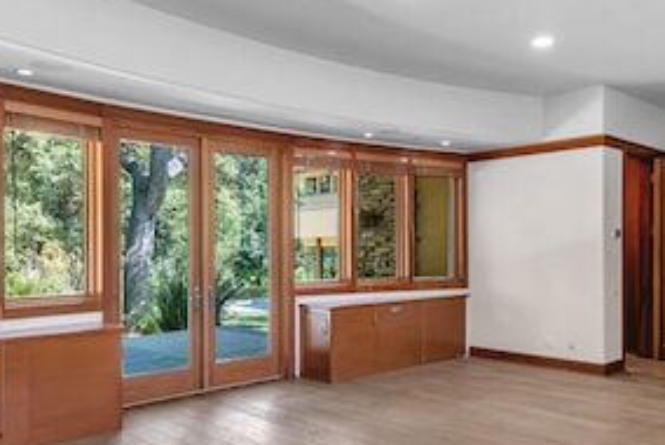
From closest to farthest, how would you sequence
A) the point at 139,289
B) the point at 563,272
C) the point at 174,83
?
1. the point at 174,83
2. the point at 139,289
3. the point at 563,272

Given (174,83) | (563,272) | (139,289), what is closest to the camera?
(174,83)

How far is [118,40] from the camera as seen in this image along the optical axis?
4.18 meters

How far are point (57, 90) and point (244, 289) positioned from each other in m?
2.43

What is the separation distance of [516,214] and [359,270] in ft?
6.43

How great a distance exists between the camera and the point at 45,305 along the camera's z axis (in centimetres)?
464

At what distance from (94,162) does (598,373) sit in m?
5.23

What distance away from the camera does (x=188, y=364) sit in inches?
221

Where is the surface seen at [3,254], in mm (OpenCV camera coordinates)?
(-2303, 236, 4427)

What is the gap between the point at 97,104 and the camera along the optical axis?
496 cm

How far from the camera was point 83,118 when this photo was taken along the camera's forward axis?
488 cm

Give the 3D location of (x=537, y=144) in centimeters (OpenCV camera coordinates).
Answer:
(232, -87, 689)

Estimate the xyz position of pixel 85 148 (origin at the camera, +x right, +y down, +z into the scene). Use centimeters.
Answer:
(-193, -57, 497)

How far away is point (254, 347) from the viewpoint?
241 inches

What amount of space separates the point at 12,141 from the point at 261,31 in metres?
1.97

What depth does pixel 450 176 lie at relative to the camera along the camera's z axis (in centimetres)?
764

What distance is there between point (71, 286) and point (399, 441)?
275 centimetres

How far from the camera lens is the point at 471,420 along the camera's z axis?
4.72 meters

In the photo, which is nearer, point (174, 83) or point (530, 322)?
point (174, 83)

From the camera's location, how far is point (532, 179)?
22.9 feet

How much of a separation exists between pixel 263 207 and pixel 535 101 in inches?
130

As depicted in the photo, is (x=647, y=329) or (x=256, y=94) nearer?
(x=256, y=94)
